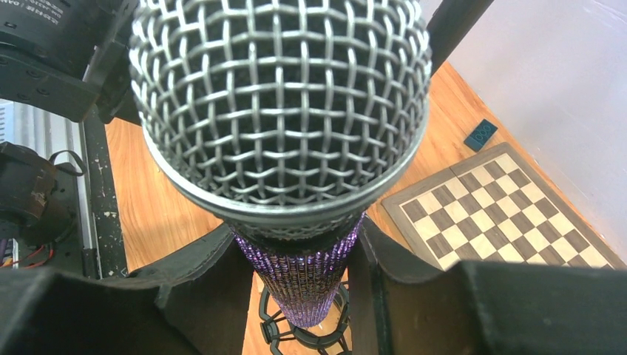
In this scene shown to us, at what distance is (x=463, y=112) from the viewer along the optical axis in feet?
2.09

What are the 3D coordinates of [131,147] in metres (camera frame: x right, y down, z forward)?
(-0.292, -0.046, 0.516)

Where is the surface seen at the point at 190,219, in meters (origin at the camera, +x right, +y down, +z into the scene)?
(-0.177, 0.064, 0.467)

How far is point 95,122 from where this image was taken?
539mm

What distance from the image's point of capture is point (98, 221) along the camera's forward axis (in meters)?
0.47

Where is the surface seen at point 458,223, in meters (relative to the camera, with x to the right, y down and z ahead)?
(0.225, 0.073, 0.481)

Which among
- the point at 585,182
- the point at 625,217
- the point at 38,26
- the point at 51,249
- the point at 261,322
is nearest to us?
the point at 261,322

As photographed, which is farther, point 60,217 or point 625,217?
point 625,217

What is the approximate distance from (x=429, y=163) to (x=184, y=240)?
0.42m

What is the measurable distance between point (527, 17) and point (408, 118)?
63.4 centimetres

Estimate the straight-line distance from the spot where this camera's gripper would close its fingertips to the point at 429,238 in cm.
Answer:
37.2

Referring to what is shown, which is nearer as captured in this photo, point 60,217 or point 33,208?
point 33,208

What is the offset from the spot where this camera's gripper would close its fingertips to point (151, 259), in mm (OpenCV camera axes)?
(-211, 97, 282)

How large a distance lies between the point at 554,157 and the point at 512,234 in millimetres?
189

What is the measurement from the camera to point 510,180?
0.53m

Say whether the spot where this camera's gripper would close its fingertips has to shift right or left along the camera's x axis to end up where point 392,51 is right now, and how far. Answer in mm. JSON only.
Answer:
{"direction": "right", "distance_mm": 20}

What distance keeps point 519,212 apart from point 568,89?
213 mm

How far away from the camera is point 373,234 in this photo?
103 mm

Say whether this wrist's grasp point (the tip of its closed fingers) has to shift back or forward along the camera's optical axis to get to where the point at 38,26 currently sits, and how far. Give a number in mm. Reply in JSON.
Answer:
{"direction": "forward", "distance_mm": 24}

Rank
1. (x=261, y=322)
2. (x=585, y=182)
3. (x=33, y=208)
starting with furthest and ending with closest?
1. (x=585, y=182)
2. (x=33, y=208)
3. (x=261, y=322)

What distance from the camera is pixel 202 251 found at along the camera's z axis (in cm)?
9.0

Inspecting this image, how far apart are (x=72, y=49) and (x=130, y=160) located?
35.4 centimetres

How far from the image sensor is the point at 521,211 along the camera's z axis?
50.5 centimetres

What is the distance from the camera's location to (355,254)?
0.10 metres

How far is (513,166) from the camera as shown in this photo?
21.67 inches

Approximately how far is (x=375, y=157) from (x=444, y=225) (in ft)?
1.52

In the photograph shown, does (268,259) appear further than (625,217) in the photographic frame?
No
